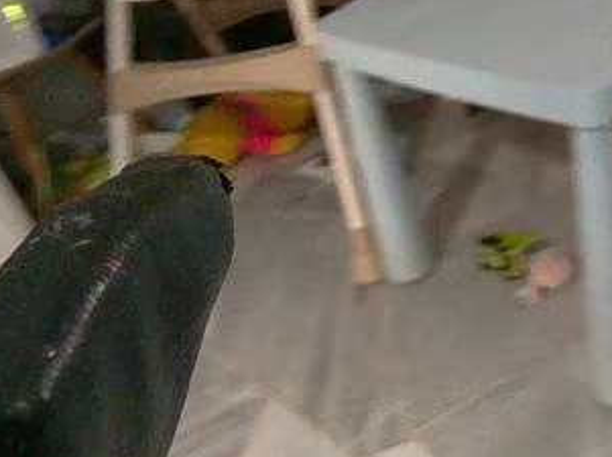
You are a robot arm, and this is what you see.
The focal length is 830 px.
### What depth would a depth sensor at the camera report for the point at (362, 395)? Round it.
Approx. 117 centimetres

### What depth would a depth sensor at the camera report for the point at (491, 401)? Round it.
Approx. 108 centimetres

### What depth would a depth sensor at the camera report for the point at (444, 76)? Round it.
Approx. 91 centimetres

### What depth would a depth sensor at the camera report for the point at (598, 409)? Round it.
Approx. 101 centimetres

